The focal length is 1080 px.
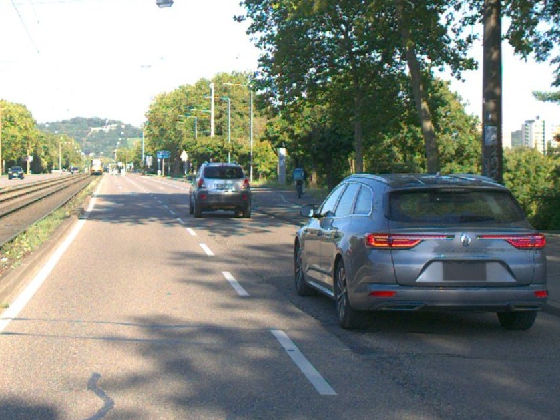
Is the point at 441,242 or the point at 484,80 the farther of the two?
the point at 484,80

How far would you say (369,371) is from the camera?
333 inches

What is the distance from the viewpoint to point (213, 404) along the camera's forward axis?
280 inches

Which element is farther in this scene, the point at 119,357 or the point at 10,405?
the point at 119,357

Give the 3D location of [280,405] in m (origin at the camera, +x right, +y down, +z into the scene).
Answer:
(0.00, 1.23, 7.21)

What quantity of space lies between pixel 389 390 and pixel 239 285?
7.19 meters

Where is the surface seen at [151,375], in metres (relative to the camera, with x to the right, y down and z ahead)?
(-0.96, 1.17, 8.04)

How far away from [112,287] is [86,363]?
5.73m

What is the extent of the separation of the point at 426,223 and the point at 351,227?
64.5 inches

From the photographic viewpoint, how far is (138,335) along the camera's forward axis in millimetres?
9898

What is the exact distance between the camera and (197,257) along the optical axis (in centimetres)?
1937

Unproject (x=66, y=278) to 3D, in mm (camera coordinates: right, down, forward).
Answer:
(-3021, 932, 15052)

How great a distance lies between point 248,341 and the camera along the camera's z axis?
9755 millimetres

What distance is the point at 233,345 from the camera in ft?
30.8

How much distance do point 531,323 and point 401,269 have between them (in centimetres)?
186

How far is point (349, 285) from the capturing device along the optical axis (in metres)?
10.4

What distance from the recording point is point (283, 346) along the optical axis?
951 centimetres

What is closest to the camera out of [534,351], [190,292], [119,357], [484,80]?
[119,357]

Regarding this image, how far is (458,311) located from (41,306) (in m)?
5.07

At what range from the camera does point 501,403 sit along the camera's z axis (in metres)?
7.45

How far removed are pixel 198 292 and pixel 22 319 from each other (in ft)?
10.8

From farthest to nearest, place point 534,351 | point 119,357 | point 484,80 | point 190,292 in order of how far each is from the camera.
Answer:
point 484,80
point 190,292
point 534,351
point 119,357

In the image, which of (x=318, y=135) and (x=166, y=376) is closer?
(x=166, y=376)
